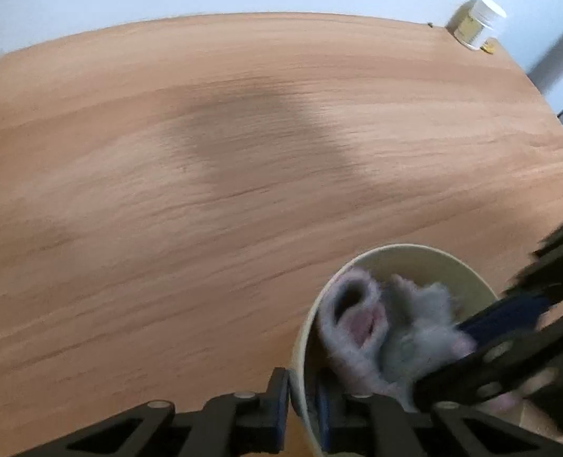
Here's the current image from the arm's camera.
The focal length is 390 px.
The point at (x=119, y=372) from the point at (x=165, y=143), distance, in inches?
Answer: 5.6
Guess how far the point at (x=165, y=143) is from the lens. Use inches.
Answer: 9.6
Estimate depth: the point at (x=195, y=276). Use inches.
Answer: 8.3
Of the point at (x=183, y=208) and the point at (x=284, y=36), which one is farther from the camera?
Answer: point at (x=284, y=36)
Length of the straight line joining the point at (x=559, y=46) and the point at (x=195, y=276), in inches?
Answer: 29.4
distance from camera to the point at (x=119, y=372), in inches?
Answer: 7.0
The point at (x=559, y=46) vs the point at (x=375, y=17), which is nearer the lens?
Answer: point at (x=375, y=17)
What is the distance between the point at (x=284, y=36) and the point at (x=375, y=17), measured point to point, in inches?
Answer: 5.6
